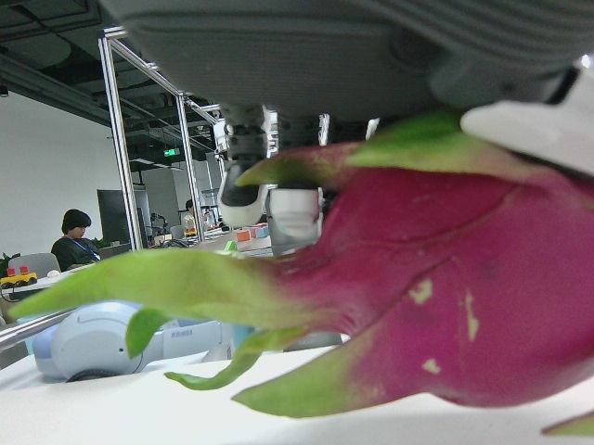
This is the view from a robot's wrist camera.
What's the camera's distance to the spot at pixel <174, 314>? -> 12.0 centimeters
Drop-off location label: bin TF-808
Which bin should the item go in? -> Bin TF-808
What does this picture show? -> A close-up of a pink dragon fruit with green-tipped scales over a white surface, beneath part of a gripper, with metal frames and people in an office-like room behind it.
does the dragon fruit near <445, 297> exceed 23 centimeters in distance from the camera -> no
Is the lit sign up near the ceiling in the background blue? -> No, it's green.
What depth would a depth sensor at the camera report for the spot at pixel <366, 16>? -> 7.1 centimeters
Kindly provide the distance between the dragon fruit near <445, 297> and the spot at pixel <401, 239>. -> 1.6 centimeters
